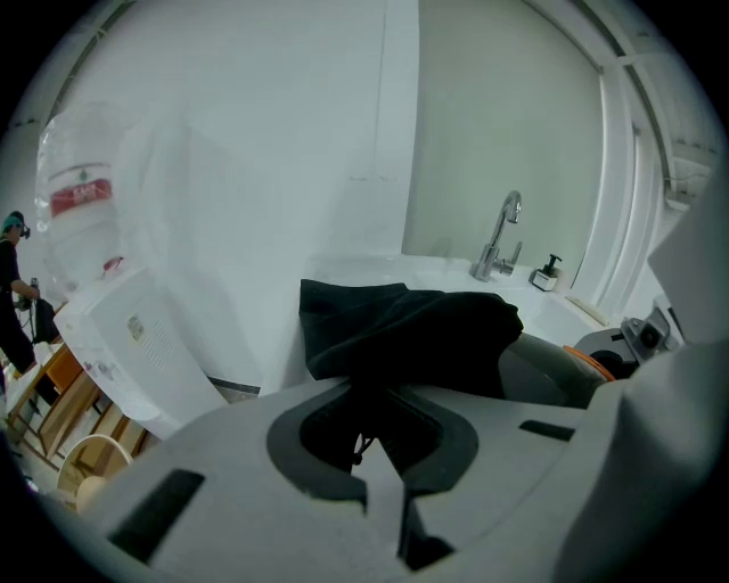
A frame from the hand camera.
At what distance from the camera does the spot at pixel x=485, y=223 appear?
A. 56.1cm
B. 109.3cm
A
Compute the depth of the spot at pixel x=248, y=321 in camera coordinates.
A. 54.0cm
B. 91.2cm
A
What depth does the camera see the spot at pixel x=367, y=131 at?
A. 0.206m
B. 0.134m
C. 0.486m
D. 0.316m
D
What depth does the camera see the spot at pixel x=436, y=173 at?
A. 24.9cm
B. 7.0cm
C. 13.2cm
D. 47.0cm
D
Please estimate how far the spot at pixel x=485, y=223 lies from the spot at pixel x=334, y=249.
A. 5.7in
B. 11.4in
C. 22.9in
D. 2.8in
C
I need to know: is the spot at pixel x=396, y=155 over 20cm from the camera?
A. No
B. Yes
B
